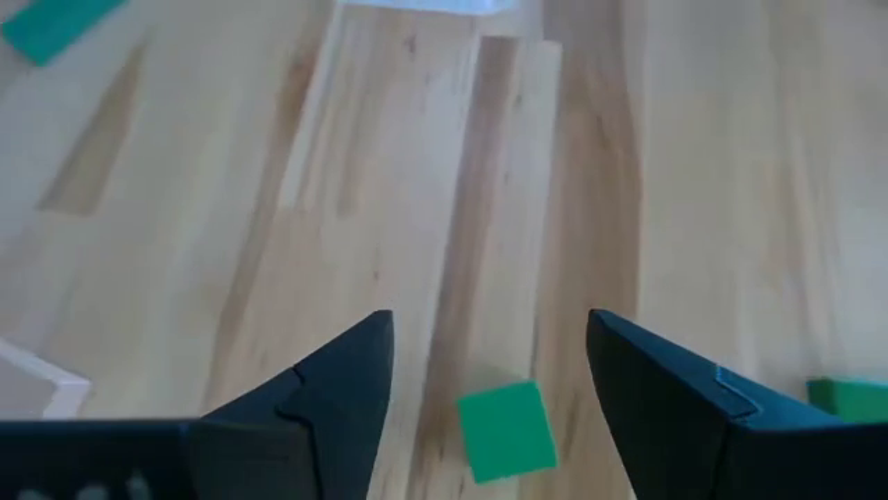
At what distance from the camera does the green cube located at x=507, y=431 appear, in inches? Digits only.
6.3
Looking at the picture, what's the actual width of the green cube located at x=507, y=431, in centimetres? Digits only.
3.1
